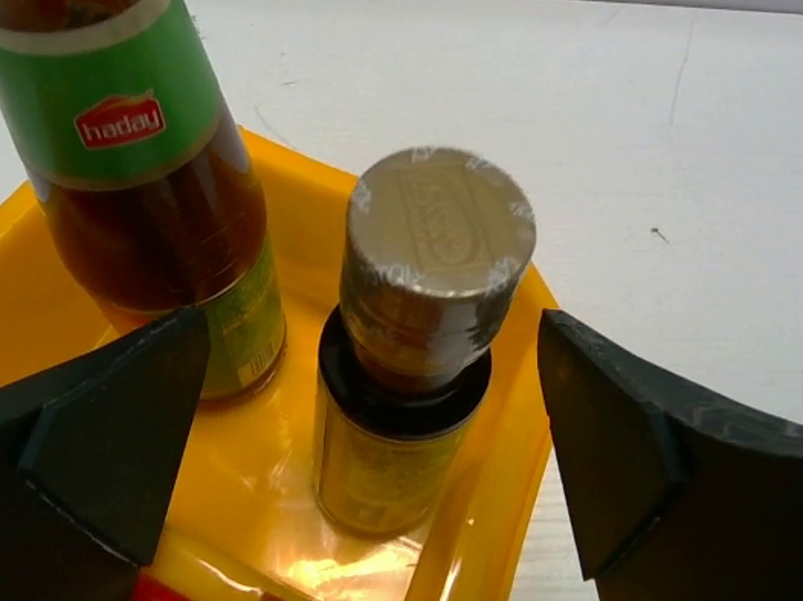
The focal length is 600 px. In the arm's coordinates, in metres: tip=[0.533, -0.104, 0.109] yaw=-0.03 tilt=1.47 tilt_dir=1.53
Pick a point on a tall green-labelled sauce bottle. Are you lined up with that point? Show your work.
Tall green-labelled sauce bottle: pixel (144, 141)
Going straight down, the gripper lands at: (369, 320)
Offset right in the picture: about -0.045 m
Offset up in the picture: about 0.011 m
Picture right, in the arm's axes = (cos(yaw), sin(yaw)) = (cos(-0.03), sin(-0.03)) = (1.000, -0.030)
Picture up, in the arm's axes = (-sin(yaw), cos(yaw)) = (0.030, 1.000)
Move = offset right * picture right + offset up * picture up = -0.045 * (1.000, -0.030) + 0.011 * (0.030, 1.000) = (-0.045, 0.012) m
Goal = tip + move = (0.533, -0.104) + (-0.045, 0.012) = (0.488, -0.092) m
Distance to move = sqrt((-0.045)^2 + 0.012^2) = 0.047 m
Lined up (within 0.02 m)? 0.047 >= 0.02, so no
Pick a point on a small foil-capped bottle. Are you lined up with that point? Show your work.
Small foil-capped bottle: pixel (426, 278)
Going straight down, the gripper lands at: (369, 320)
Offset right in the picture: about 0.005 m
Offset up in the picture: about -0.026 m (measured parallel to the ground, though from here the point appears above the landing spot)
Picture right, in the arm's axes = (cos(yaw), sin(yaw)) = (cos(-0.03), sin(-0.03)) = (1.000, -0.030)
Picture up, in the arm's axes = (-sin(yaw), cos(yaw)) = (0.030, 1.000)
Move = offset right * picture right + offset up * picture up = 0.005 * (1.000, -0.030) + (-0.026) * (0.030, 1.000) = (0.004, -0.026) m
Goal = tip + move = (0.533, -0.104) + (0.004, -0.026) = (0.537, -0.130) m
Distance to move = sqrt(0.004^2 + (-0.026)^2) = 0.026 m
Lined up (within 0.02 m)? 0.026 >= 0.02, so no
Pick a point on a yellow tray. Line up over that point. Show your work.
Yellow tray: pixel (6, 324)
Going straight down, the gripper lands at: (369, 320)
Offset right in the picture: about -0.106 m
Offset up in the picture: about 0.011 m
Picture right, in the arm's axes = (cos(yaw), sin(yaw)) = (cos(-0.03), sin(-0.03)) = (1.000, -0.030)
Picture up, in the arm's axes = (-sin(yaw), cos(yaw)) = (0.030, 1.000)
Move = offset right * picture right + offset up * picture up = -0.106 * (1.000, -0.030) + 0.011 * (0.030, 1.000) = (-0.106, 0.014) m
Goal = tip + move = (0.533, -0.104) + (-0.106, 0.014) = (0.427, -0.090) m
Distance to move = sqrt((-0.106)^2 + 0.014^2) = 0.107 m
Lined up before the move (within 0.02 m)? 0.107 >= 0.02, so no
